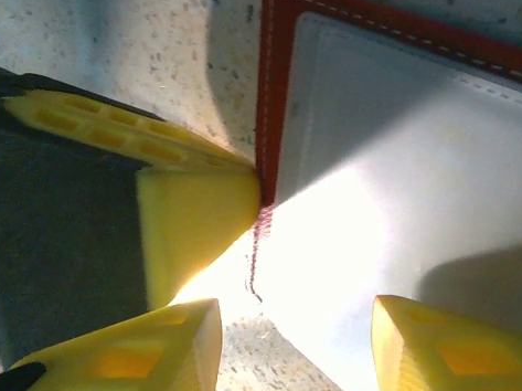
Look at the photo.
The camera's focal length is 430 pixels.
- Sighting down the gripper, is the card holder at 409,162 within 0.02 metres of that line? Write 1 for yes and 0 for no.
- 0
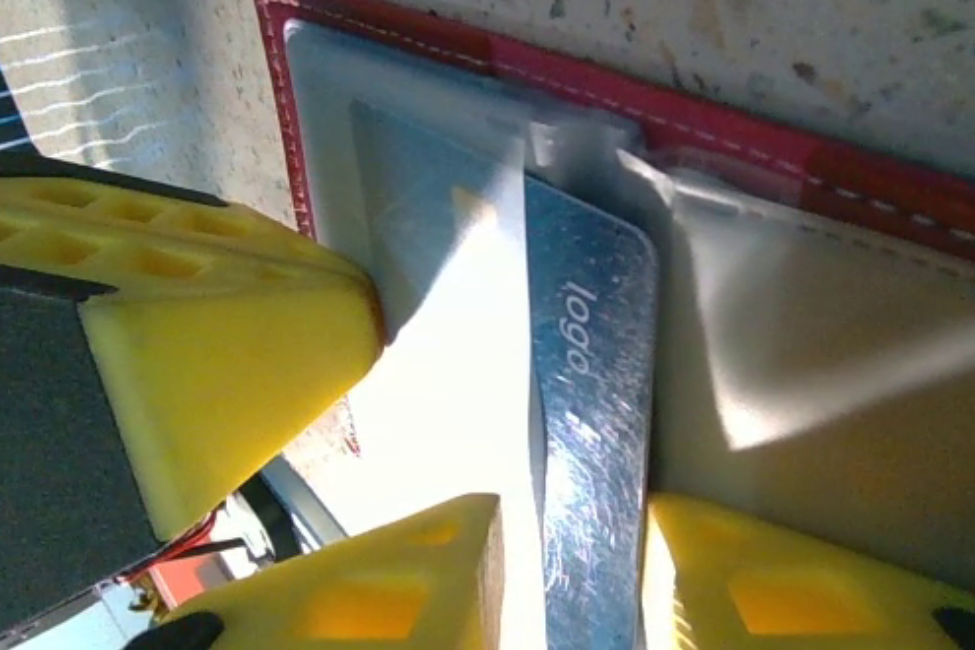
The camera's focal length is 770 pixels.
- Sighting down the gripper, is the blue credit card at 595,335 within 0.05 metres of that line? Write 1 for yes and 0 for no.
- 1
